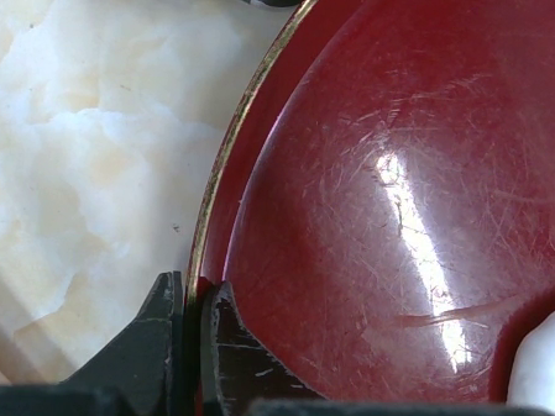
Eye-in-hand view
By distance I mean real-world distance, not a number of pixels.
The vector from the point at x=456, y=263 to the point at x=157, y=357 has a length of 103 mm.
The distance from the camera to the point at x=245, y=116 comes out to 135 mm.
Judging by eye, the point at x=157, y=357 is 86 mm from the camera.
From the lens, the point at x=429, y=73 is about 159 mm away.
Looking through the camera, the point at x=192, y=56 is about 155 mm away.
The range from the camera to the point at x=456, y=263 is 161 mm.
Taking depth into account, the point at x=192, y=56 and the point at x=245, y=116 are 33 mm apart.
